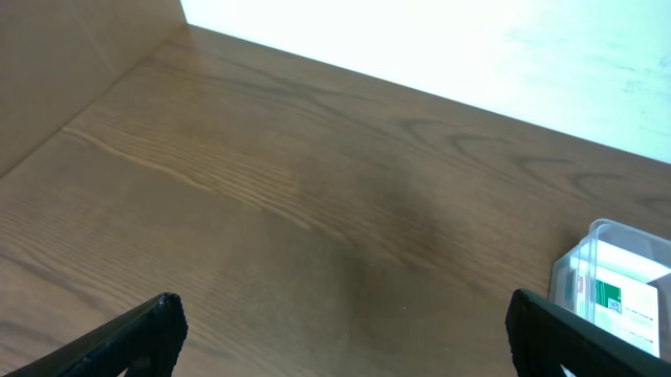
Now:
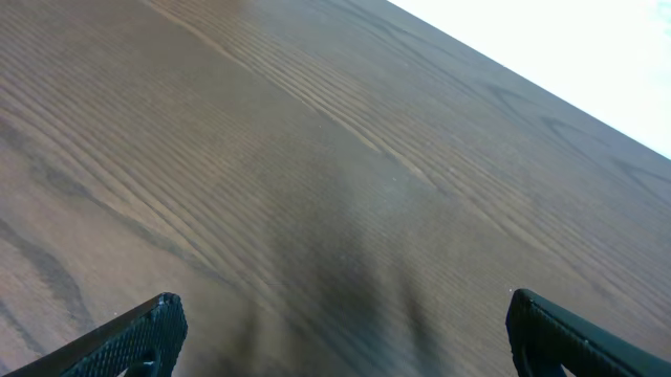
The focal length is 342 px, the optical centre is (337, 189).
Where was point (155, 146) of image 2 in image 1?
[166, 278]
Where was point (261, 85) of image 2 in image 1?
[221, 201]
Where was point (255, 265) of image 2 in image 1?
[239, 339]
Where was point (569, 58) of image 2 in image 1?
[465, 75]
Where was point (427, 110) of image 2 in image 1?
[345, 173]
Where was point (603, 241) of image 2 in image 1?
[485, 244]
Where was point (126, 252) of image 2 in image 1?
hidden
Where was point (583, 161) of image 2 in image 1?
[481, 171]
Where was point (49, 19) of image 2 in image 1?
[79, 203]
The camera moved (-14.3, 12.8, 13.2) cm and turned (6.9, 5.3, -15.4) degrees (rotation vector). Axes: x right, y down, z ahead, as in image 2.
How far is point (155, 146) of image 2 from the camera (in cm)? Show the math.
Match in image 1: (166, 278)
Lens distortion: small
Without the rotation = (166, 278) rotated by (-6.9, -5.3, 15.4) degrees = (93, 271)
Shift in y = 271 − 146 = 125 px
Pixels from centre = 271 − 189 = 82 px
Depth = (focal length × move down − pixels from centre × move ahead) / shift = (342 × 12.8 − 82 × 13.2) / 125 = (4377.6 − 1082.4) / 125 = 3295.2 / 125 = 26.4 cm
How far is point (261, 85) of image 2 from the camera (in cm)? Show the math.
Match in image 1: (221, 201)
Lens distortion: small
Without the rotation = (221, 201) rotated by (-6.9, -5.3, 15.4) degrees = (179, 206)
Shift in y = 206 − 85 = 121 px
Pixels from centre = 206 − 189 = 17 px
Depth = (focal length × move down − pixels from centre × move ahead) / shift = (342 × 12.8 − 17 × 13.2) / 121 = (4377.6 − 224.4) / 121 = 4153.2 / 121 = 34.3 cm
